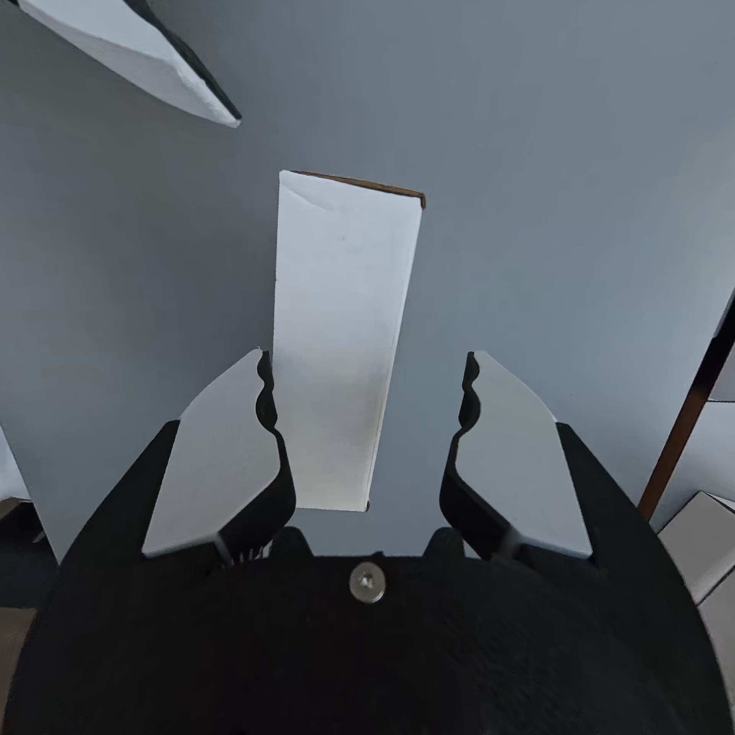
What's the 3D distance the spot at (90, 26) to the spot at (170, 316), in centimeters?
My estimate is 17 cm.
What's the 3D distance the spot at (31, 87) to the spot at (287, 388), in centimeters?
My estimate is 24 cm.
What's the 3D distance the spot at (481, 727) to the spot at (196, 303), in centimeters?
My estimate is 25 cm.
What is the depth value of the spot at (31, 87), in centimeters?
18 cm.
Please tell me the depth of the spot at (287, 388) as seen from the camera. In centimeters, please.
Maybe 14 cm.
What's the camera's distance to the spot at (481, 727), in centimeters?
Roughly 4 cm.
